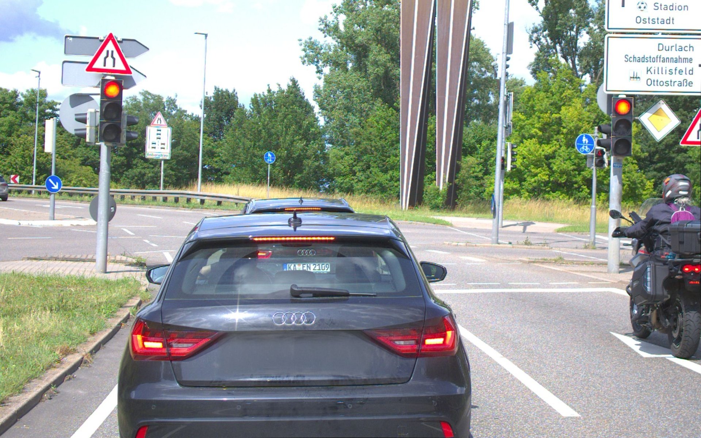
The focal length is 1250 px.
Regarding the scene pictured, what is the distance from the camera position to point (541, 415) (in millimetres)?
8703

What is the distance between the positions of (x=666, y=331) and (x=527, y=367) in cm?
168

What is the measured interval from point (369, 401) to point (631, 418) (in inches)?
131

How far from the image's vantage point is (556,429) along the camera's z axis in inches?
324

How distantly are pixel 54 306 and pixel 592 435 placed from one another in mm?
8457

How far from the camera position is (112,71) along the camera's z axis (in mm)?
22083

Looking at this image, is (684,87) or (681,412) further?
(684,87)

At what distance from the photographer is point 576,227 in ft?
162

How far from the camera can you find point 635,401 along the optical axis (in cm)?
924

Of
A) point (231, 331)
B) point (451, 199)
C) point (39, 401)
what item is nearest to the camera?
point (231, 331)

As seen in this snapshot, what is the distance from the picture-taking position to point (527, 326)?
14.2 meters

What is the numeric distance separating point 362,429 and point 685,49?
63.1 feet

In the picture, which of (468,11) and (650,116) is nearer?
(650,116)

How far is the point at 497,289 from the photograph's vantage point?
749 inches

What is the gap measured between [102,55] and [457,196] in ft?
139

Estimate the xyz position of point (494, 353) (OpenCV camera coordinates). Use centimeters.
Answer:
(139, 131, 1185)

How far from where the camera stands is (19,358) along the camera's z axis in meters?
10.4

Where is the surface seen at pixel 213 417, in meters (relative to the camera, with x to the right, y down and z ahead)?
(-0.60, 0.91, 5.64)

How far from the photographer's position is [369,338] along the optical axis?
577 cm

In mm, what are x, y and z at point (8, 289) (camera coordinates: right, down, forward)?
(-4369, 965, 16110)

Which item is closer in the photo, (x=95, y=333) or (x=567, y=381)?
(x=567, y=381)

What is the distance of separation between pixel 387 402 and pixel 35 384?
4.29m

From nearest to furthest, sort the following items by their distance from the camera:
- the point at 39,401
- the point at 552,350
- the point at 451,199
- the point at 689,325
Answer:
the point at 39,401 < the point at 689,325 < the point at 552,350 < the point at 451,199
